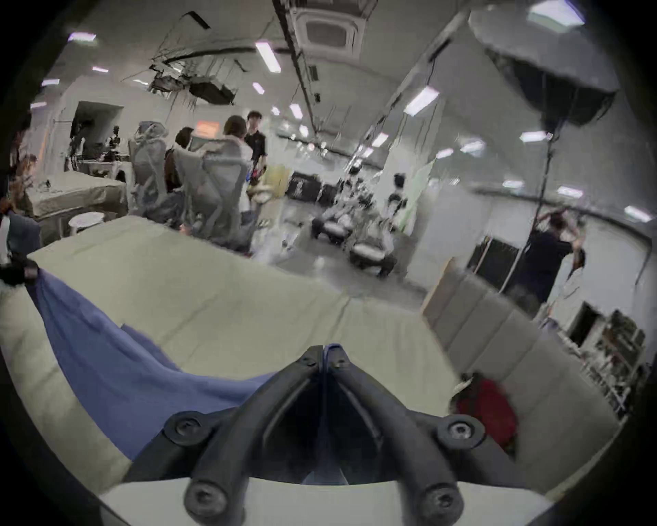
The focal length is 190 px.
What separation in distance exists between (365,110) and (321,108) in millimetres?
1746

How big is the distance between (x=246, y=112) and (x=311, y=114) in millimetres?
2492

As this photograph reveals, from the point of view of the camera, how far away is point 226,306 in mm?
575

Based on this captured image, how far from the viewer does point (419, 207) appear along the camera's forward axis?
312.2cm

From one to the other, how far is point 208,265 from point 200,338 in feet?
1.349

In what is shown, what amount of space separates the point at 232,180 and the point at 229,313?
2.350 feet

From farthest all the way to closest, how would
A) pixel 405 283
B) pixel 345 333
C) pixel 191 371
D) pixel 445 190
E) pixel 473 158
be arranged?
pixel 473 158 > pixel 405 283 > pixel 445 190 > pixel 345 333 > pixel 191 371

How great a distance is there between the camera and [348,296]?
0.948 metres

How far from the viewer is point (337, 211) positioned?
3603 millimetres

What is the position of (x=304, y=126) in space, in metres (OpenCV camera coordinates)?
(-0.957, -5.336, 6.391)

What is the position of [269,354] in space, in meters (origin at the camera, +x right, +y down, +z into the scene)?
(-0.158, 0.246, 0.473)

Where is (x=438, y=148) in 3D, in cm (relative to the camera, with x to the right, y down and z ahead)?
(397.4, -414.4, 553.9)

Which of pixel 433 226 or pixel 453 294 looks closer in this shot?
pixel 453 294

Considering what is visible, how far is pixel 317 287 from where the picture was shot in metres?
0.925

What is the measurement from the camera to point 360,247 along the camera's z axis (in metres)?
2.850

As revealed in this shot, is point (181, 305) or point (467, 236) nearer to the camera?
point (181, 305)

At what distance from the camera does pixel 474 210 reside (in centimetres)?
242.6

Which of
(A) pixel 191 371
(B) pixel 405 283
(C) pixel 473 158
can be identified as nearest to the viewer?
(A) pixel 191 371

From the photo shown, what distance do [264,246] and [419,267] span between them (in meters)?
2.311

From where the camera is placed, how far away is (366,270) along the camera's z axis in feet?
9.319

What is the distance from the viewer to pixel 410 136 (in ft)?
15.265

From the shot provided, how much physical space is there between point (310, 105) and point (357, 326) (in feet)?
24.967
